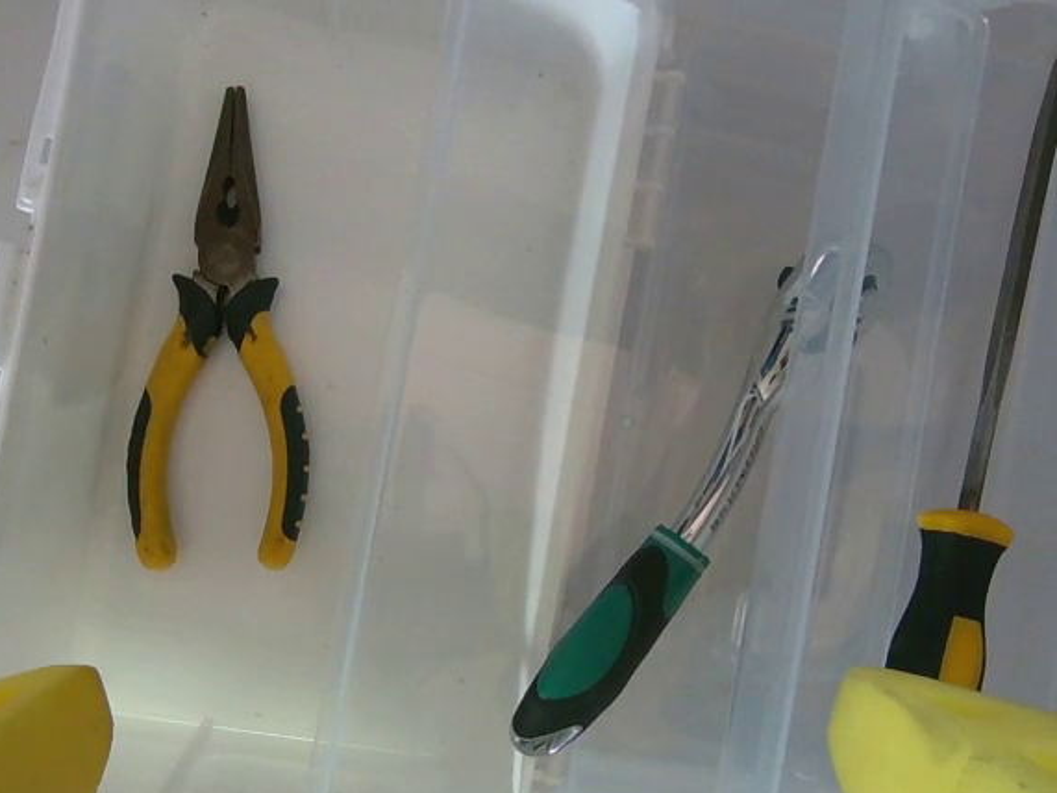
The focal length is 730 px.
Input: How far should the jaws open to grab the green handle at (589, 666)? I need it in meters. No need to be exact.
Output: 0.02 m or so.
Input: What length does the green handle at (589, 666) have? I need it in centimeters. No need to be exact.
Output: I make the green handle at (589, 666) about 6 cm.
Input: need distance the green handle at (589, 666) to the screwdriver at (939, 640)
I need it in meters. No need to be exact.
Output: Close to 0.07 m.
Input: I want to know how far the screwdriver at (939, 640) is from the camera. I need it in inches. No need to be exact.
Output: 6 in, roughly.
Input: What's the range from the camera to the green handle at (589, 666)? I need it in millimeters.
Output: Its depth is about 171 mm.
